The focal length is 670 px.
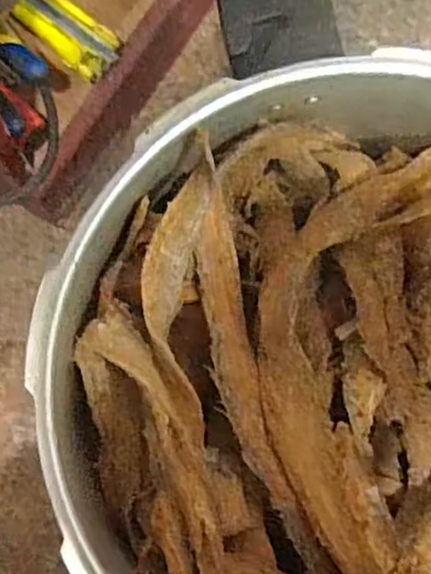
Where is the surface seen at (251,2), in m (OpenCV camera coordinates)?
(0.018, -0.149, 0.367)

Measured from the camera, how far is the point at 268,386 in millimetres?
417

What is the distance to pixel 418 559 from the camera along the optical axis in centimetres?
36.9

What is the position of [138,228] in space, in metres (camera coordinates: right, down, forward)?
(-0.044, -0.033, 0.381)

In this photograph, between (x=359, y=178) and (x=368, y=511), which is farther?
(x=359, y=178)

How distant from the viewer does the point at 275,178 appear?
0.440 metres

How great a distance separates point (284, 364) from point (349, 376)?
5.4 cm

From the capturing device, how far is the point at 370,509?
0.337 m

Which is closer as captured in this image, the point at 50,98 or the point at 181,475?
the point at 181,475

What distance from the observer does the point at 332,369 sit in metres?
0.437

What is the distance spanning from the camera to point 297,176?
1.413 ft

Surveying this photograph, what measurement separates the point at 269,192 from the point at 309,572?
23.5 centimetres

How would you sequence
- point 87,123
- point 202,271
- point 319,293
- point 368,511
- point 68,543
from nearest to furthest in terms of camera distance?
point 68,543, point 368,511, point 202,271, point 319,293, point 87,123

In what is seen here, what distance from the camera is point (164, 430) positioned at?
36.2cm

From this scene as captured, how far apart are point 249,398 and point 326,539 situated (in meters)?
0.094

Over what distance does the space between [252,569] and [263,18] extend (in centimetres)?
30.6

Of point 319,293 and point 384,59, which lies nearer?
point 384,59

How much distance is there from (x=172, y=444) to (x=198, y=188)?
140 millimetres

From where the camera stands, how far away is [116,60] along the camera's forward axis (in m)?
0.484

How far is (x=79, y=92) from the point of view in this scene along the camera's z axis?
0.486 metres

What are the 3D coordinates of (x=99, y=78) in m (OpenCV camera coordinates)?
(-0.081, -0.145, 0.478)

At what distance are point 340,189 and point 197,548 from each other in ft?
0.751

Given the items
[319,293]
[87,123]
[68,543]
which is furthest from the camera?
[87,123]
